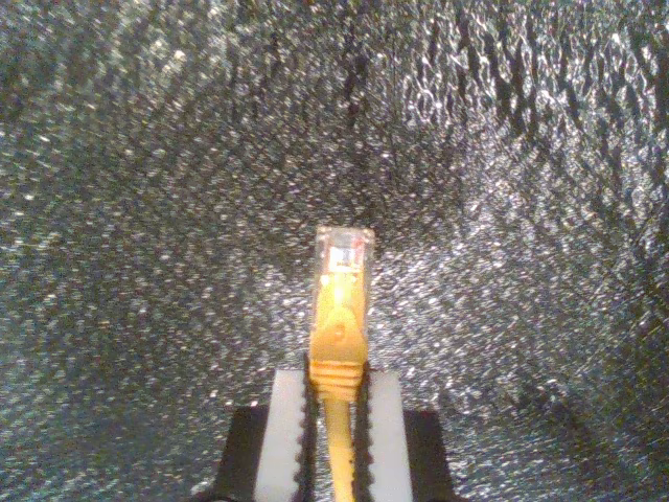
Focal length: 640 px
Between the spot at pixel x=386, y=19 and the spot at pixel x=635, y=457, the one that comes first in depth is the spot at pixel x=386, y=19.
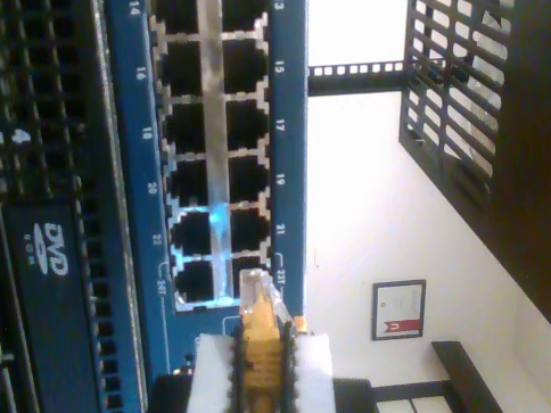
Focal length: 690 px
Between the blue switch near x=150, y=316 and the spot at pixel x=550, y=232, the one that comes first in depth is the blue switch near x=150, y=316.
